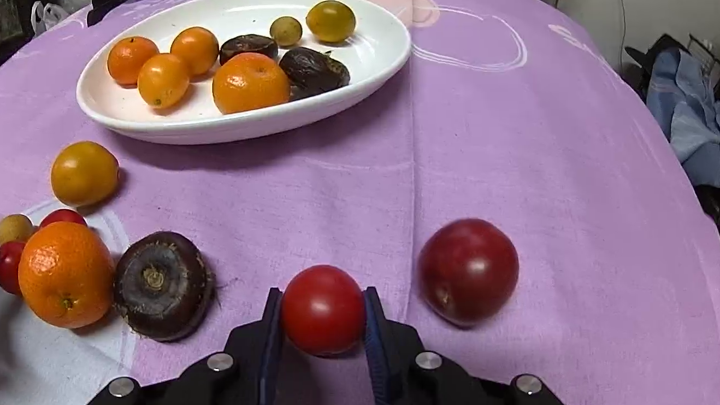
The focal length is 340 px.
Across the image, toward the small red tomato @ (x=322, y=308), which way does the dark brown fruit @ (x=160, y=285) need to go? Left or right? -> right
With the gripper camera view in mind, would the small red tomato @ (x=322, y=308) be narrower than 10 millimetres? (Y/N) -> N
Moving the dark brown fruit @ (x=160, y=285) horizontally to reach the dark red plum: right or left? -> right
